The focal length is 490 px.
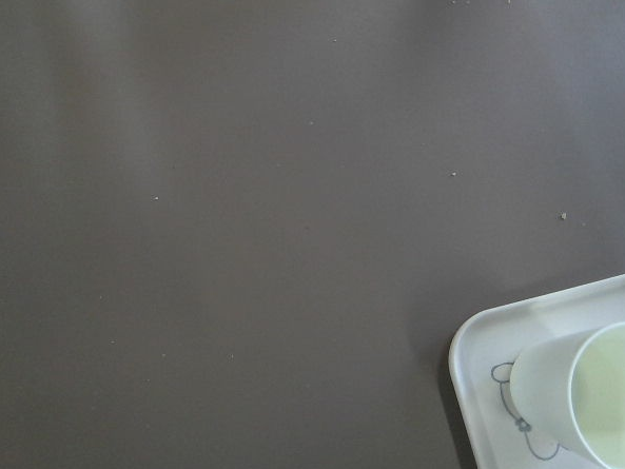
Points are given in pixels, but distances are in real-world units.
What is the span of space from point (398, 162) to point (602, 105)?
16.7 centimetres

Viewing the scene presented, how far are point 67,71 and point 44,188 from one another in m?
0.084

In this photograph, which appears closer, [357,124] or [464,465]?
[464,465]

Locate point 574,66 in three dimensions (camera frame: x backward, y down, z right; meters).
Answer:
(-0.370, -0.128, 0.201)

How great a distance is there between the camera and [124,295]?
1.011ft

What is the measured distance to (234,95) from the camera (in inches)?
13.50

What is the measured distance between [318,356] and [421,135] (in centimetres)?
16.9

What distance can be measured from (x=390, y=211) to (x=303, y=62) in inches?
4.92

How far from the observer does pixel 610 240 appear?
342 mm

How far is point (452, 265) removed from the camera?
0.329 metres

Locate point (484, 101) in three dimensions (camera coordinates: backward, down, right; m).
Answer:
(-0.358, -0.098, 0.126)

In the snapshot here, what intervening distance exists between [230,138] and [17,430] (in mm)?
219

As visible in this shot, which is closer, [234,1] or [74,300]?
[74,300]

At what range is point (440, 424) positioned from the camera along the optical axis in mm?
306

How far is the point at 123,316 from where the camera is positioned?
0.305 meters

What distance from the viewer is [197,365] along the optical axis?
30.3cm

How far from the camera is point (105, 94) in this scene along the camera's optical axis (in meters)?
0.336

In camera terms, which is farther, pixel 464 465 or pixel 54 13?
pixel 54 13

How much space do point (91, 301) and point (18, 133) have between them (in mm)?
124

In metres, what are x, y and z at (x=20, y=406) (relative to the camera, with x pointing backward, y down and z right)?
(-0.290, 0.101, -0.171)

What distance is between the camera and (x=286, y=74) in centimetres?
35.0
